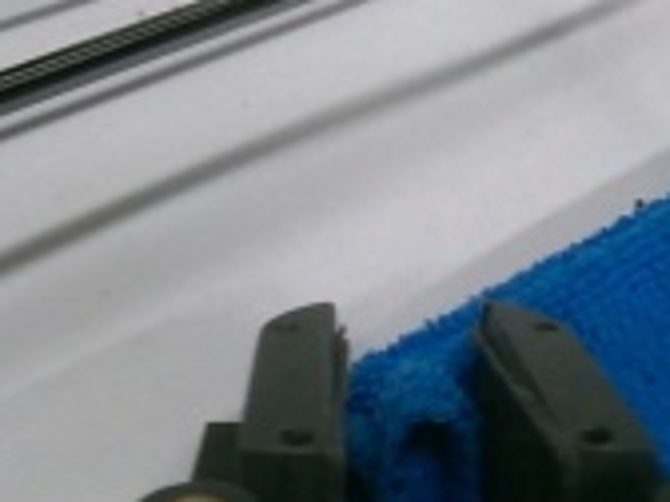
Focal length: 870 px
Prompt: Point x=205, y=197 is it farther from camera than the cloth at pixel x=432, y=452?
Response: Yep

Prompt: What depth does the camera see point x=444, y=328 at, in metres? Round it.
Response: Roughly 0.10 metres.

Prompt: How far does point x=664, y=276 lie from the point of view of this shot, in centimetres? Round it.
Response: That's 10 centimetres.

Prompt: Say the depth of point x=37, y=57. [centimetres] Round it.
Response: Close to 13 centimetres.

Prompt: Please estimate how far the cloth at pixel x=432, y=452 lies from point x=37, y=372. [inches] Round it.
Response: They're about 2 inches apart.

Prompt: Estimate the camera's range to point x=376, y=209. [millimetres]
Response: About 131 millimetres from the camera.

